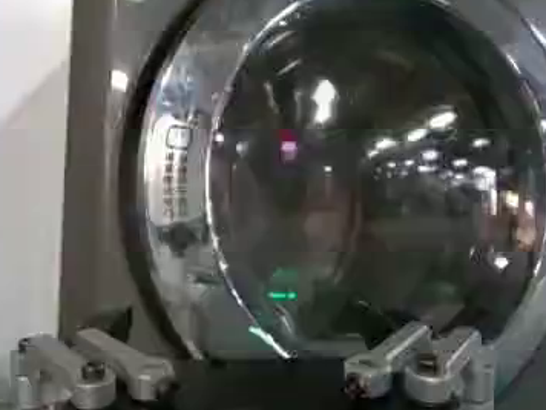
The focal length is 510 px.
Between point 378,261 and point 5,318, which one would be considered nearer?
point 378,261

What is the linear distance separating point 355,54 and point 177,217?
0.29 m

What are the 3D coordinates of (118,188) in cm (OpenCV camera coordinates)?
(-15.4, -1.7, 49.3)

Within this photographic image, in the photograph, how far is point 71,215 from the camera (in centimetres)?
50.1

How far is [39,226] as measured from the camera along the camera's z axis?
3.768 ft

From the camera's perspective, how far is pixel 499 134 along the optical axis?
646 millimetres

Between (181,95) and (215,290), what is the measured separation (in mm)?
196

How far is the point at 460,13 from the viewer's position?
0.61 m

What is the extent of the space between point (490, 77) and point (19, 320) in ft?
3.48

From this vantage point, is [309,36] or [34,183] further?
[34,183]

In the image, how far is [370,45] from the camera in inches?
23.90

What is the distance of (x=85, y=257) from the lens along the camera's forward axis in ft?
1.61

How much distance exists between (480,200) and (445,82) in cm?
15.1

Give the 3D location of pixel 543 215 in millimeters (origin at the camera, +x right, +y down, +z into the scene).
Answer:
(318, 12, 629)

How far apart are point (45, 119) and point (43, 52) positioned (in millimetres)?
163

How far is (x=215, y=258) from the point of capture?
494 millimetres

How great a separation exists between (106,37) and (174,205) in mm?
184

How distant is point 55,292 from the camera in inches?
45.35

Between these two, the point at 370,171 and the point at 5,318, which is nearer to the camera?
the point at 370,171

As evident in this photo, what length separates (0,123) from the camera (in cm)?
112.8

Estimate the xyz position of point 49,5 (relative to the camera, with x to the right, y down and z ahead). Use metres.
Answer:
(-0.548, -0.490, 1.186)
